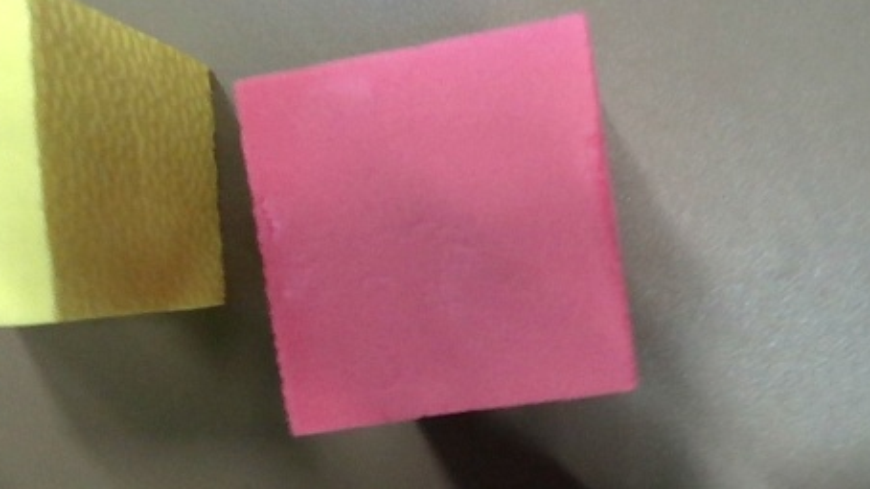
A hand reaching in from which edge of the photo is more likely to knock the yellow block at x=66, y=163, right or left?
A. right
B. left
B.
Going left to right through the image, is the yellow block at x=66, y=163 the first of the yellow block at x=66, y=163 and the pink block at x=435, y=221 you would count?
A. yes
B. no
A.
